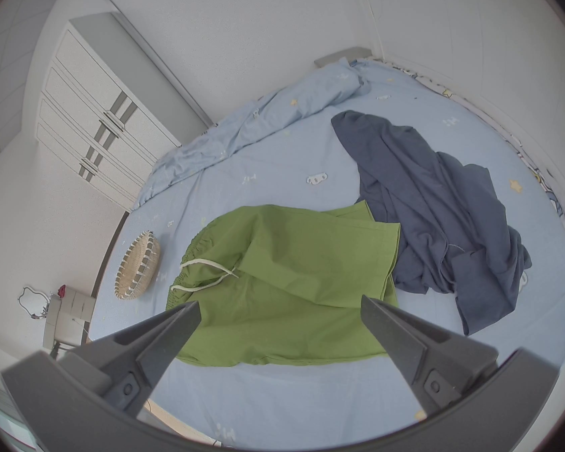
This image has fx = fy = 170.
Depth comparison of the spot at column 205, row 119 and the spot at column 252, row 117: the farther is the spot at column 205, row 119.
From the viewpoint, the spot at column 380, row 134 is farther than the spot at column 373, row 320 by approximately 28 cm.
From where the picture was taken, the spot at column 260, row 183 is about 49 cm away.
